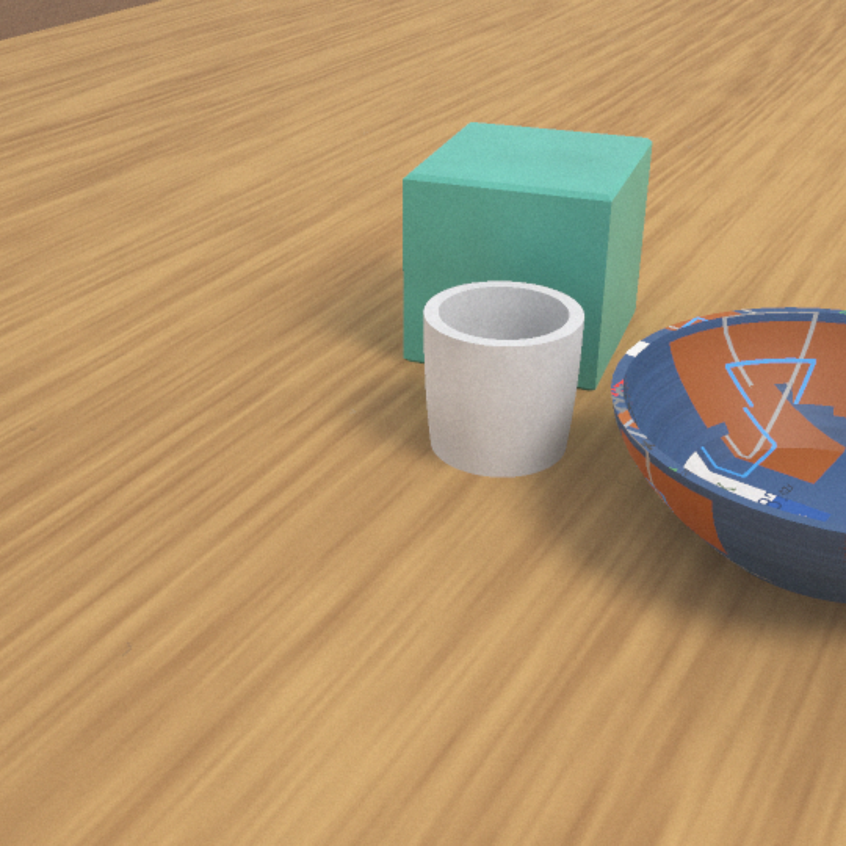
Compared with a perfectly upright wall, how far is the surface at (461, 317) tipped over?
Approx. 1 degree
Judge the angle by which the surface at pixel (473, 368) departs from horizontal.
Approx. 89 degrees
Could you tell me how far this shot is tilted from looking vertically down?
Approx. 61 degrees
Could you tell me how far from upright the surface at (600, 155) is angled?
Approx. 90 degrees
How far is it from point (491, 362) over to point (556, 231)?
Approx. 50 mm
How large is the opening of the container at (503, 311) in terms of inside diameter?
Approx. 29 mm
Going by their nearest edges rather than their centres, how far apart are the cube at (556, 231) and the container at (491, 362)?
Approx. 13 mm
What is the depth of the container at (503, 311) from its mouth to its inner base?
Approx. 30 mm
